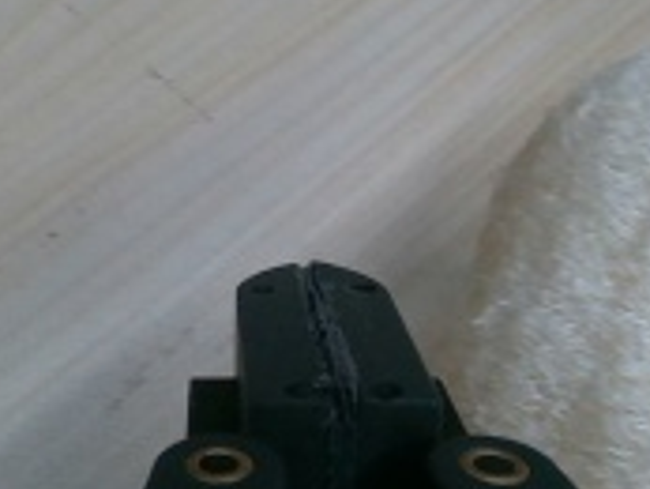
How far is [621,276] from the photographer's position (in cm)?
10.2

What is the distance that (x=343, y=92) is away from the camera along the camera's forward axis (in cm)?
17.7

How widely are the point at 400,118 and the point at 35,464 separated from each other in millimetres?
101

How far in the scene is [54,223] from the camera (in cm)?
15.0

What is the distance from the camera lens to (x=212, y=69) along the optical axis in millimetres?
174

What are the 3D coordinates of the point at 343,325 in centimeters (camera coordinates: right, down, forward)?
(0.2, 0.9, 9.2)

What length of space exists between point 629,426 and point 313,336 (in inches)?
1.44

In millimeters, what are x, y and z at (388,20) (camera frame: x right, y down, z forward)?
(14, -50, 189)

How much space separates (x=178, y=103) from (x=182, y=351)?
0.055 m

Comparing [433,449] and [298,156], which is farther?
[298,156]

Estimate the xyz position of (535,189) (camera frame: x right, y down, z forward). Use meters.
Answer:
(0.029, -0.008, 0.119)

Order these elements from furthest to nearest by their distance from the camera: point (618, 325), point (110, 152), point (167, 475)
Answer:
point (110, 152)
point (618, 325)
point (167, 475)

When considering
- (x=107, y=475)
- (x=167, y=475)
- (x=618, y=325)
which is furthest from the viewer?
(x=107, y=475)

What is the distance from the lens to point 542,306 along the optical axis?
10.8 centimetres

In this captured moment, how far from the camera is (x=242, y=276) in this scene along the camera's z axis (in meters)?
0.151

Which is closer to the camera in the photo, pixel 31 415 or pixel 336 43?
pixel 31 415

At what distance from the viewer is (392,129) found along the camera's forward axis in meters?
0.174

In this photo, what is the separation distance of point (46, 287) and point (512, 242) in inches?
3.19

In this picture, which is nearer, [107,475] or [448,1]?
[107,475]

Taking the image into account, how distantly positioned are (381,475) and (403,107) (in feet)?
0.369

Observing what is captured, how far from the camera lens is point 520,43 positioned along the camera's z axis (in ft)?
0.630

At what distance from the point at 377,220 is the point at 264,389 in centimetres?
8.7

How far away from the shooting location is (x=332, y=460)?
7.8cm
